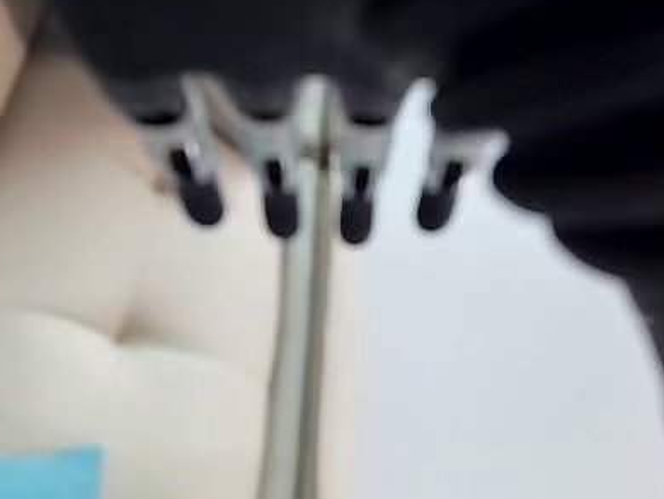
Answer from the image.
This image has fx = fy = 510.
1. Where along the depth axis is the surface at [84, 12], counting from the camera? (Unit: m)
0.114 m
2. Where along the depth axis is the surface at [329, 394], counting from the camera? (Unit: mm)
581 mm
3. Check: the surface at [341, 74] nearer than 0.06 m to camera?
nope
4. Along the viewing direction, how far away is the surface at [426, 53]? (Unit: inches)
4.5 in
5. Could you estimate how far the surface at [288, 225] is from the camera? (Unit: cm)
19.2 cm
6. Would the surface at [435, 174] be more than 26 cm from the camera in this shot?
nope
